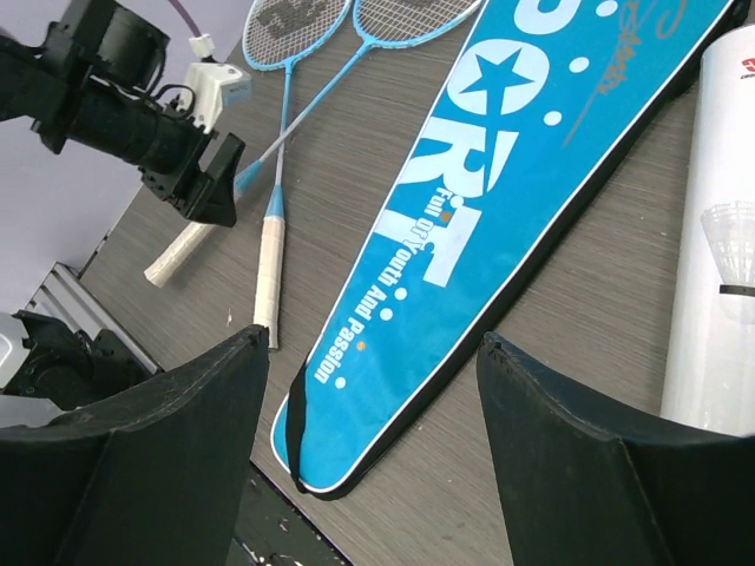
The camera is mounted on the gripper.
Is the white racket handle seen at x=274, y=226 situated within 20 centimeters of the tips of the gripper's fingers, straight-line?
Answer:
no
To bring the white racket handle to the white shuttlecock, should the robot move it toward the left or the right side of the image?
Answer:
right
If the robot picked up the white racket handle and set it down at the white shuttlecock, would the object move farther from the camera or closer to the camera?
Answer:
closer
